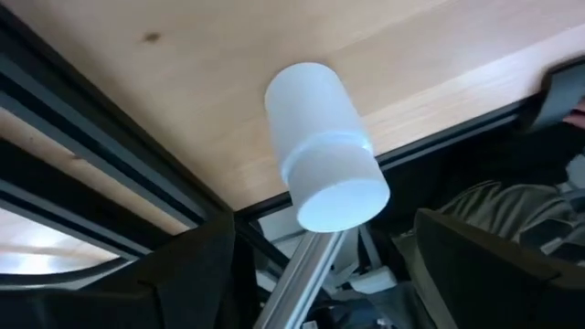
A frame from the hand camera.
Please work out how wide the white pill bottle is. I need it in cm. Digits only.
3.9
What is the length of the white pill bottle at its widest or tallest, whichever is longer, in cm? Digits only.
8.4
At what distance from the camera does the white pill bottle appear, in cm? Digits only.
11.9
